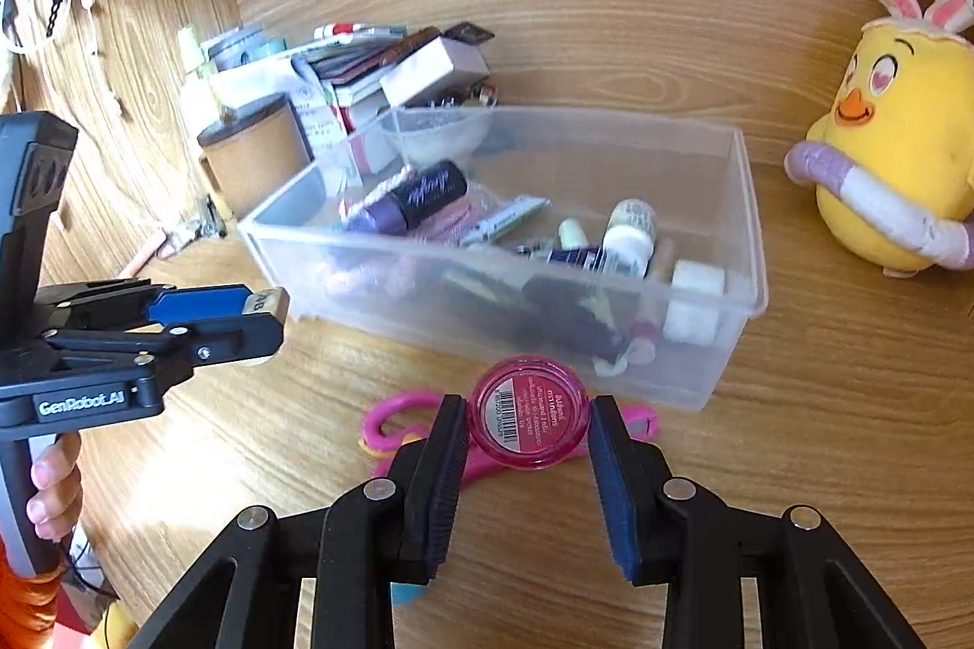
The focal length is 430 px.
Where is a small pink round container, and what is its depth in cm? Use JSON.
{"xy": [530, 408], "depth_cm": 11.9}
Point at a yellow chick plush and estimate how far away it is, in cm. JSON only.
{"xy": [879, 196], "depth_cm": 16.3}
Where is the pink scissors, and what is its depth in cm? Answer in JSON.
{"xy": [642, 418], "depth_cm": 17.6}
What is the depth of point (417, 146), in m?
0.321
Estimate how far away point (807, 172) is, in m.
0.214
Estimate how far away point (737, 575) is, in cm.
5.1
